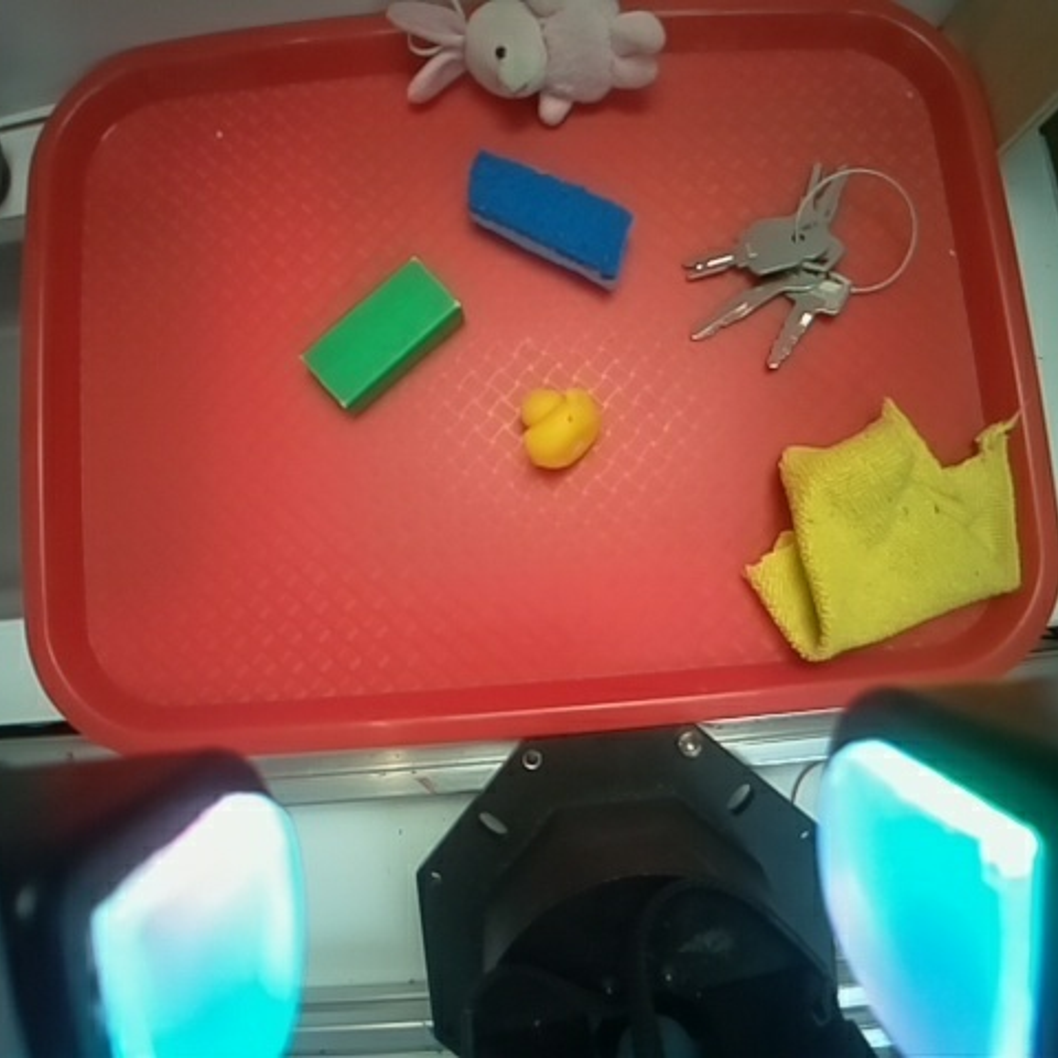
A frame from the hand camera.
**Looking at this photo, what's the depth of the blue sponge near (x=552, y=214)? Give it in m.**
It's 0.281 metres away.

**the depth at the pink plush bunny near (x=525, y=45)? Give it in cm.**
Close to 27.7 centimetres.

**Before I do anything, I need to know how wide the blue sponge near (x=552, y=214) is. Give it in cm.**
Best guess: 3.1 centimetres.

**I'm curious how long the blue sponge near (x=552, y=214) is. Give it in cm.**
My estimate is 7.0 centimetres.

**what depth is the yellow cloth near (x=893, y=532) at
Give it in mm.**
Approximately 271 millimetres.

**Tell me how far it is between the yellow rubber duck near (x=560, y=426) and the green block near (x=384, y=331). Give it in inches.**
That's roughly 3.2 inches.

